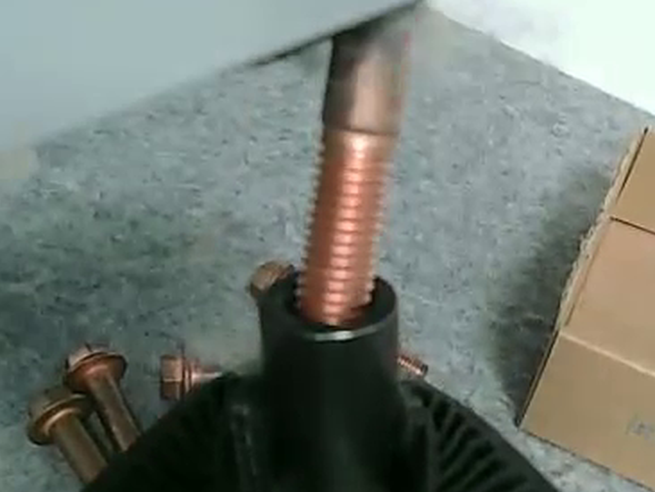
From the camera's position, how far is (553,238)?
0.37m

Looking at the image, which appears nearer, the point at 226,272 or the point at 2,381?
the point at 2,381

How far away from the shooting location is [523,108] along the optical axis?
46.3 cm

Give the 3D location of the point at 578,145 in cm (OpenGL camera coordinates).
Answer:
(13.9, 5.6, -43.9)

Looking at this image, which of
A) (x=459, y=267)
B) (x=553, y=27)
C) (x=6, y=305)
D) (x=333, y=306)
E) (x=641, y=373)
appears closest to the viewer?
(x=333, y=306)

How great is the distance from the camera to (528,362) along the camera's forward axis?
1.017 feet

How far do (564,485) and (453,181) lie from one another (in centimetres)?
17.2

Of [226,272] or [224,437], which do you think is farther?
[226,272]

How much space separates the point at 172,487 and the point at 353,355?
0.091 feet

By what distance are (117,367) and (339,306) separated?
18.7 centimetres

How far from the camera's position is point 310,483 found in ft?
0.38

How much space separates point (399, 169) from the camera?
1.311 ft

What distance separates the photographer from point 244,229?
1.147 feet

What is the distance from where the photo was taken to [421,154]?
41.2 centimetres

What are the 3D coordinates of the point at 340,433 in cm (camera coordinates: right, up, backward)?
(0.2, -2.6, -11.2)

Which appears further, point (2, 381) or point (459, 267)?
point (459, 267)

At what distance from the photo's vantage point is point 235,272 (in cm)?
32.9

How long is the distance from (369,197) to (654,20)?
412 millimetres

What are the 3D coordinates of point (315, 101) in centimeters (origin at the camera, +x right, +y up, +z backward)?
(-0.6, 7.9, -43.9)

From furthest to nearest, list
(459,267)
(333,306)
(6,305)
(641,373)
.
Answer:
(459,267) → (6,305) → (641,373) → (333,306)

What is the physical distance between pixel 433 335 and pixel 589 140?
191mm

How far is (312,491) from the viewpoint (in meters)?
0.12
